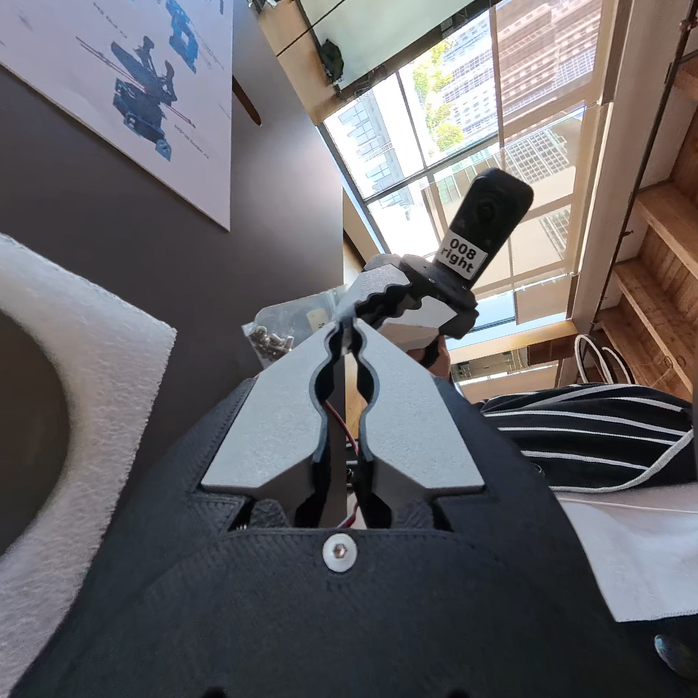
Seen from the camera, the surface at x=196, y=275 lies at a depth of 15 centimeters.
Looking at the surface at x=13, y=269 and the surface at x=613, y=361, the camera sits closer to the surface at x=13, y=269.
The distance from the camera to the surface at x=357, y=325 comes out to 13 centimeters.
The estimated depth of the surface at x=317, y=95 from the camera is 223 centimeters.
